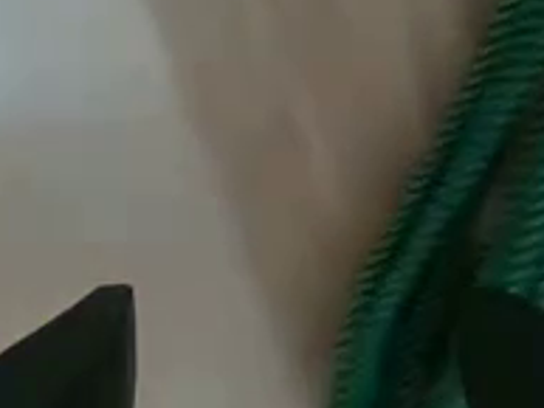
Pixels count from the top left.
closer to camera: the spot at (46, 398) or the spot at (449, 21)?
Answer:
spot at (46, 398)
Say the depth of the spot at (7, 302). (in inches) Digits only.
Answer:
5.3
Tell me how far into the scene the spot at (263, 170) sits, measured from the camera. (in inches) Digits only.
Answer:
5.3
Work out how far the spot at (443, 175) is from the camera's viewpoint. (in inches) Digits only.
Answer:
5.2
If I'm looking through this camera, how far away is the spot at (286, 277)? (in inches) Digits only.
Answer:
5.5
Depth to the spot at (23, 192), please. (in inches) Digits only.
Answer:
5.2
